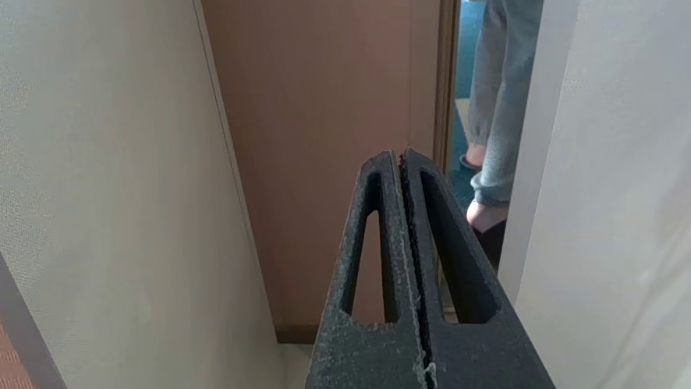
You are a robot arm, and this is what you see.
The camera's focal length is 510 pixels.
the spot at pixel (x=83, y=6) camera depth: 37.3 centimetres
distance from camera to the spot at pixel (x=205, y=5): 68.3 centimetres
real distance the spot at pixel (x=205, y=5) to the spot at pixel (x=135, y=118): 30.6 centimetres
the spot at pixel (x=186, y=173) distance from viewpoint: 55.2 centimetres
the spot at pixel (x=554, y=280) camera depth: 59.2 centimetres
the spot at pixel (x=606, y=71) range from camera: 46.0 centimetres
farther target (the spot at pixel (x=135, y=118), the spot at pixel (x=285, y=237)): the spot at pixel (x=285, y=237)
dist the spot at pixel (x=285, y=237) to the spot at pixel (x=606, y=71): 58.4 centimetres
